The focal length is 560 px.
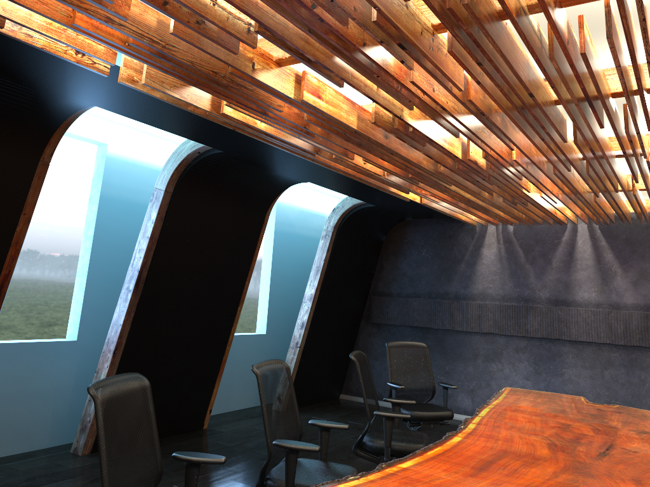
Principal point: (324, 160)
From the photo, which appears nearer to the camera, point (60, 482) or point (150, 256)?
point (60, 482)

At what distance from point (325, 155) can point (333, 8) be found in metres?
2.67

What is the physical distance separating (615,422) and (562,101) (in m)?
2.99

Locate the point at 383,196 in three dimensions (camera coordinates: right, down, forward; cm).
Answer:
(78, 48, 745)

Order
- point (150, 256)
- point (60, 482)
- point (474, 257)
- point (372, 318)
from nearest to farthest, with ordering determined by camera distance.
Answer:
point (60, 482) < point (150, 256) < point (474, 257) < point (372, 318)

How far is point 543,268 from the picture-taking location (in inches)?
325

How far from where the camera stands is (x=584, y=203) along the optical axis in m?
6.50

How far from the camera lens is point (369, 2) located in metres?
2.35

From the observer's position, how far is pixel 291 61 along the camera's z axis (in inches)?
136

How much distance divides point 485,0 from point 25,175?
387 cm

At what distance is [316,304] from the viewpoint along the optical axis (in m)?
8.42

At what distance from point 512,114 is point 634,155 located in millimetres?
1386

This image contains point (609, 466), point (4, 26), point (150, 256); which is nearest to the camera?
point (4, 26)

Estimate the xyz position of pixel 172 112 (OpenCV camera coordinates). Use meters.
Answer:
(-1.21, -0.38, 4.43)

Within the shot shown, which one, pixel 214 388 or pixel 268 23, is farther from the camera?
pixel 214 388

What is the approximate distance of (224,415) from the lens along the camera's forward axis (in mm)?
7691

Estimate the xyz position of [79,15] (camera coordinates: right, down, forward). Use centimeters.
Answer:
(-121, -71, 274)

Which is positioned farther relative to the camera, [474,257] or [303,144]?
[474,257]

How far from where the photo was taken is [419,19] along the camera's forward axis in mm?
2769

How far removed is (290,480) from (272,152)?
117 inches

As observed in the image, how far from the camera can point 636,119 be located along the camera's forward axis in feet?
11.9

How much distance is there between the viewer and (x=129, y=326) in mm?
5714

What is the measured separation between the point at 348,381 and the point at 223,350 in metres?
3.41
